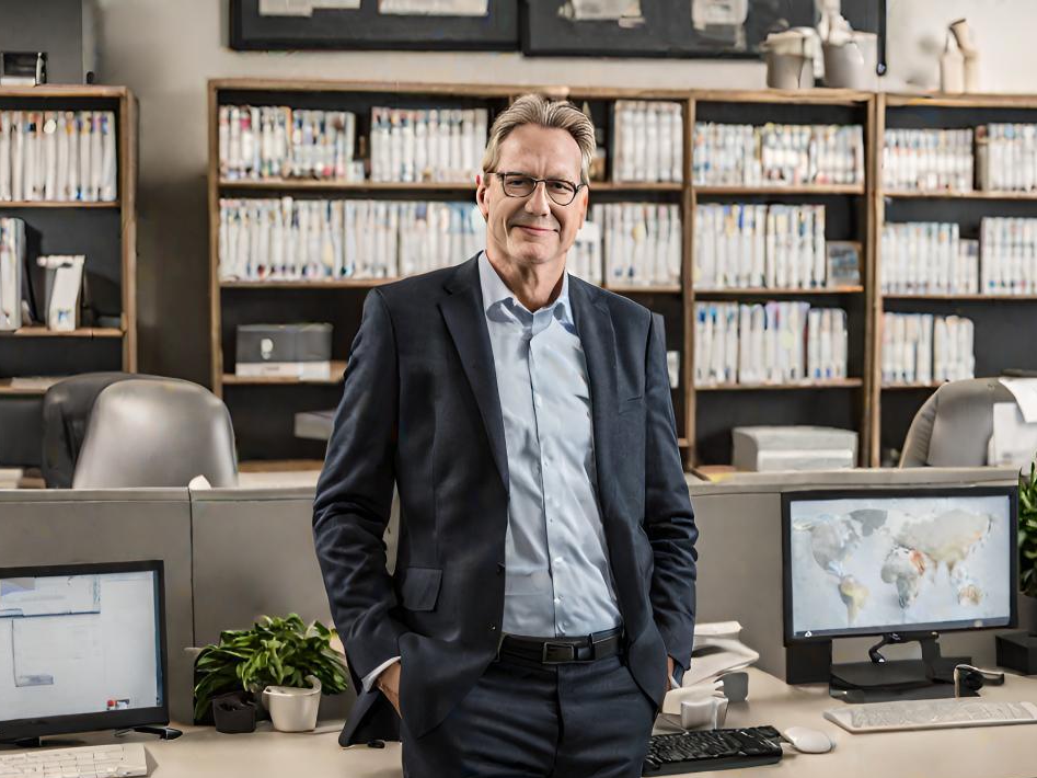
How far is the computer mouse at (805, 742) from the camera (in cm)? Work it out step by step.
Edge pixels: (781, 734), (835, 744)
Real span ≈ 8.9 cm
Span in pixels = √((835 - 781)² + (744 - 734)²) = 55 px
Focal length ≈ 1320 px
Distance = focal length · real span / span in pixels = 1320 · 8.9 / 55 = 213.6 cm
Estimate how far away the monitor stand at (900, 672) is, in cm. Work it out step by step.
Edge pixels: (830, 672), (972, 662)
Real span ≈ 26.7 cm
Span in pixels = √((972 - 830)² + (672 - 662)²) = 142 px
Distance = focal length · real span / span in pixels = 1320 · 26.7 / 142 = 248.2 cm
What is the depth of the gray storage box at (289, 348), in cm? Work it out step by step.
Edge pixels: (235, 351), (331, 351)
Real span ≈ 33.6 cm
Span in pixels = 331 - 235 = 96 px
Distance = focal length · real span / span in pixels = 1320 · 33.6 / 96 = 462.0 cm
